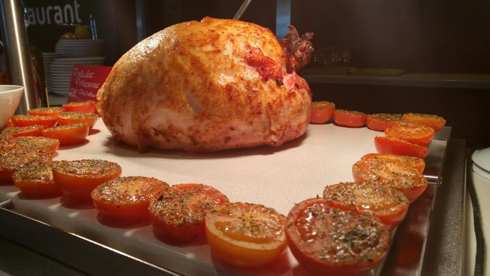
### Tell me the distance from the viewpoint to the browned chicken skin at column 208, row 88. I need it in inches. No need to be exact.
About 21 inches.

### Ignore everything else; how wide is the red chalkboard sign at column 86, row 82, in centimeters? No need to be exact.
About 10 centimeters.

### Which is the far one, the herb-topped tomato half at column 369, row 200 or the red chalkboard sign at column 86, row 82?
The red chalkboard sign.

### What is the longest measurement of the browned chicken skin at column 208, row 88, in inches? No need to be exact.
About 10 inches.

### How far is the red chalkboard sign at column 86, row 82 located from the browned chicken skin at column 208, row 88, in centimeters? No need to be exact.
About 40 centimeters.

